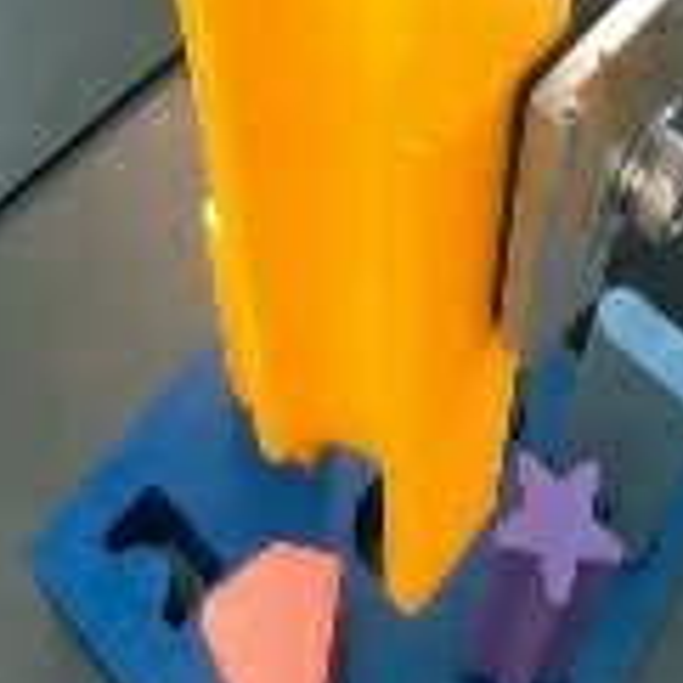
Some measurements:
Operator: How far from the spot at pixel (19, 324) is the spot at pixel (189, 460)?
(A) 0.222 meters
(B) 0.154 meters
Robot: B
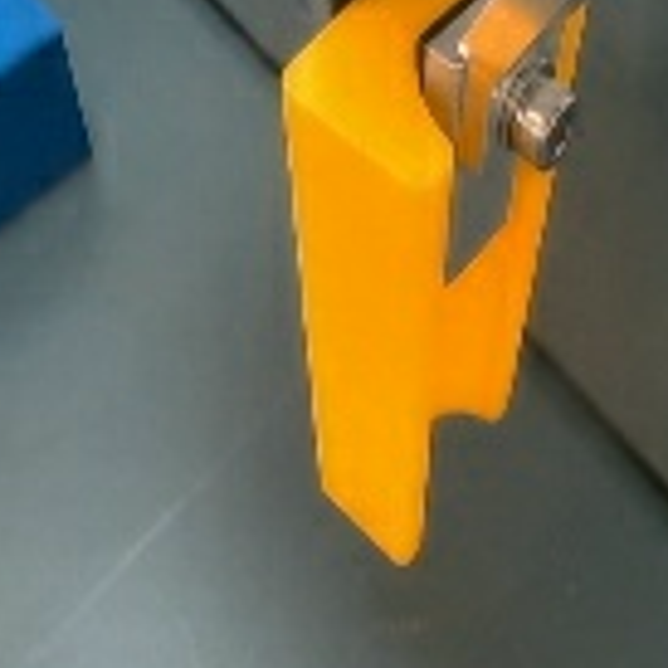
Operator: How far from the spot at pixel (168, 114) is the spot at pixel (543, 421)?
(A) 0.187 meters
(B) 0.276 meters
Robot: A
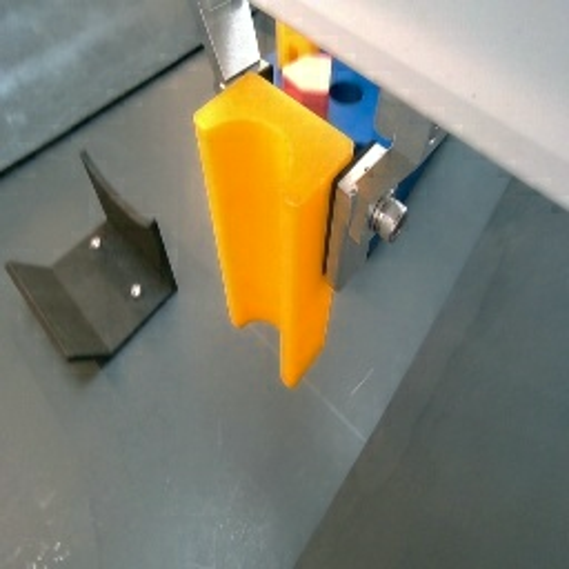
Operator: How far from the spot at pixel (123, 492) is the spot at pixel (238, 303)?
(A) 0.084 meters
(B) 0.170 meters
Robot: B
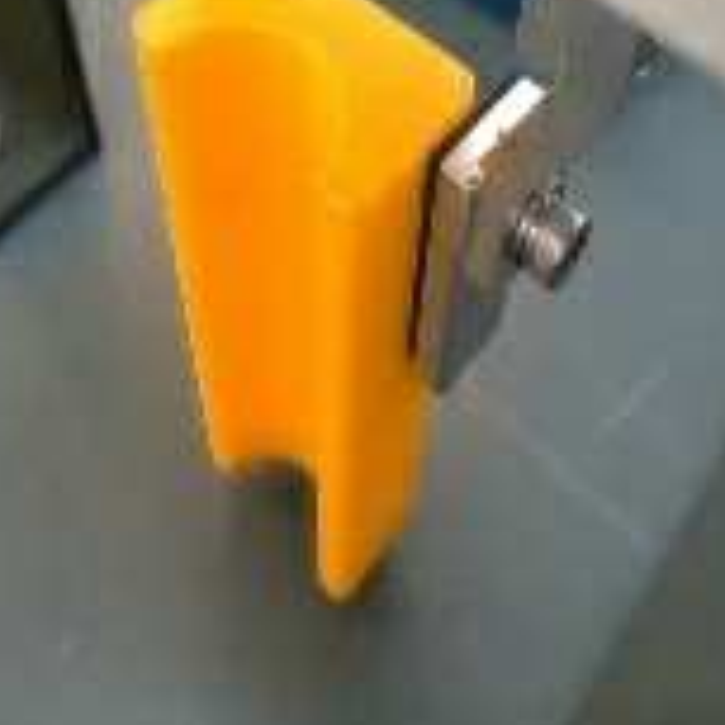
Operator: How far from the spot at pixel (367, 215) is the spot at pixel (533, 703)?
(A) 0.115 meters
(B) 0.215 meters
Robot: A
